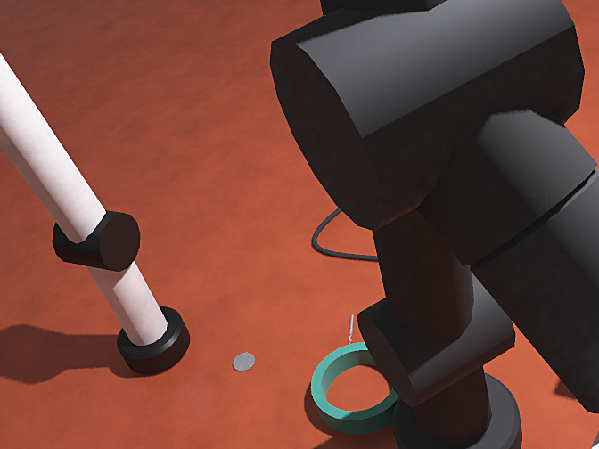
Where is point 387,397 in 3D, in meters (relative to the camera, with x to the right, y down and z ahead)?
(0.085, 0.168, 0.794)

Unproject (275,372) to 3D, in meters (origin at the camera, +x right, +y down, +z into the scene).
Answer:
(-0.026, 0.161, 0.885)

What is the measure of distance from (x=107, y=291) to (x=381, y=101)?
0.629 meters

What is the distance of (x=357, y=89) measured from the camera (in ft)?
0.960

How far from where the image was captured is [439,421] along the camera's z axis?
27.62 inches

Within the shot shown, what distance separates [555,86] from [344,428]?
0.546 meters

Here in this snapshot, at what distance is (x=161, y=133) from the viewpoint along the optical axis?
1.332m

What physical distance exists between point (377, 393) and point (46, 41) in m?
1.252

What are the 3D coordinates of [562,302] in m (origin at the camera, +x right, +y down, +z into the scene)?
(0.099, 0.029, 0.309)

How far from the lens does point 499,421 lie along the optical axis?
0.730 meters

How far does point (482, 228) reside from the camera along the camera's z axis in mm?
314

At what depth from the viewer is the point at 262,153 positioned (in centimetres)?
121.1

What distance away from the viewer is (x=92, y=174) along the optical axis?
129.3cm

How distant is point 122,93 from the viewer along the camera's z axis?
1474mm

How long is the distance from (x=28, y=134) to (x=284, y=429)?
38.2cm

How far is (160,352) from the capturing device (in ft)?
2.982

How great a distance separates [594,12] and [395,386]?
2.721ft
